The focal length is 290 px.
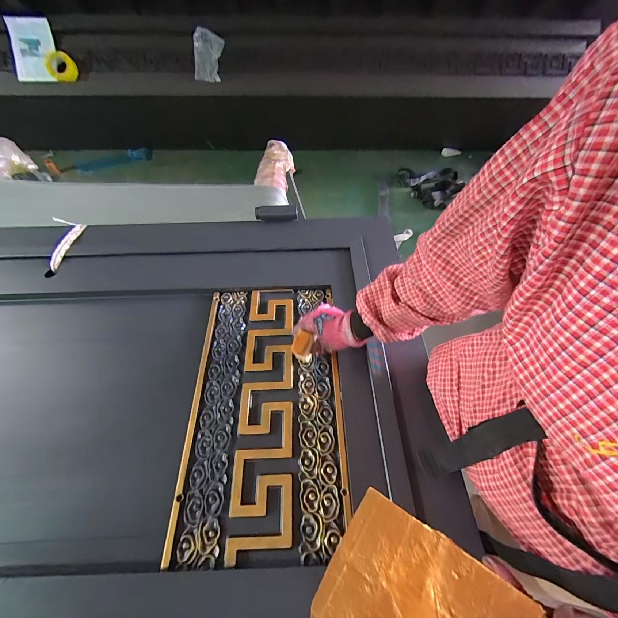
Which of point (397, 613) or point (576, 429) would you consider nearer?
point (576, 429)

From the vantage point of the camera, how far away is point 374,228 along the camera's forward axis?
5.819 feet

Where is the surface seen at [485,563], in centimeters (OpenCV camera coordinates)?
(17.0, 24.6, 27.9)

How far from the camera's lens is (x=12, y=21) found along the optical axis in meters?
1.364

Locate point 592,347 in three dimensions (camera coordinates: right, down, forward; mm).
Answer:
(183, 25, 187)

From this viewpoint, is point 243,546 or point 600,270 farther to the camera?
point 243,546

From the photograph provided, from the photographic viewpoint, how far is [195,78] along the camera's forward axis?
1.464 meters

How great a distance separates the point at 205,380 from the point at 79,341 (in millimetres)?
329

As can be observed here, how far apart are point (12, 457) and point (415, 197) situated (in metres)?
2.072

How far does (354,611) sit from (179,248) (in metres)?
0.708

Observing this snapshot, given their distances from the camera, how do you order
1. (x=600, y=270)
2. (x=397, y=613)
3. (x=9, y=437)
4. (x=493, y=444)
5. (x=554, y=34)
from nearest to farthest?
(x=600, y=270)
(x=397, y=613)
(x=493, y=444)
(x=9, y=437)
(x=554, y=34)

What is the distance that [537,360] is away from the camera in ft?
0.735

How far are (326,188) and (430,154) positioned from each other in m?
0.866

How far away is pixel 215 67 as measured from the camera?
148.8cm

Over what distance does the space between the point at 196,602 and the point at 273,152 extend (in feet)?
3.832

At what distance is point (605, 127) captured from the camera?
0.148 metres

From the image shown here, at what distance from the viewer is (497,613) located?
25.9 cm

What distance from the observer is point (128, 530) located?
1.436ft

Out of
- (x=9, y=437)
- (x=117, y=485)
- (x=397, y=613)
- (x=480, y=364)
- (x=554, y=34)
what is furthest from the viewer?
(x=554, y=34)

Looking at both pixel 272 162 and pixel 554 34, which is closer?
pixel 272 162

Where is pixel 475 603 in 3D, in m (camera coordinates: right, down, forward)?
(0.151, 0.268, 0.263)

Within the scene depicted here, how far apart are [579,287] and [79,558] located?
668mm

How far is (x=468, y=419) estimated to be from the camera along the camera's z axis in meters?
0.393
